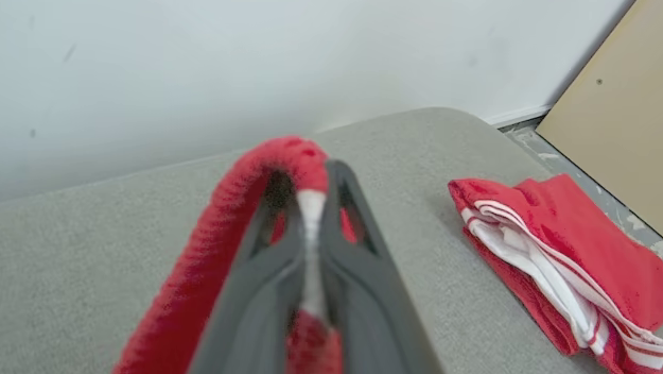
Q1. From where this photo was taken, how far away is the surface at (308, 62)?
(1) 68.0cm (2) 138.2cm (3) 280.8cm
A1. (1) 68.0cm

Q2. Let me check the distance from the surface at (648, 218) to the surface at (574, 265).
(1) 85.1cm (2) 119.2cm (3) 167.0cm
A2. (2) 119.2cm

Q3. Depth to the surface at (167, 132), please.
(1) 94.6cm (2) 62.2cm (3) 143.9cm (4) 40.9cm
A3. (2) 62.2cm

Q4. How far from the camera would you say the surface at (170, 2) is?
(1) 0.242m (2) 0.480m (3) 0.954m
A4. (2) 0.480m

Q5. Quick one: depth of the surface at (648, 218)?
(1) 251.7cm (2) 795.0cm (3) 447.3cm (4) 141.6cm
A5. (4) 141.6cm

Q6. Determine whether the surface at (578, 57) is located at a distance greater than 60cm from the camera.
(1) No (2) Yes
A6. (2) Yes

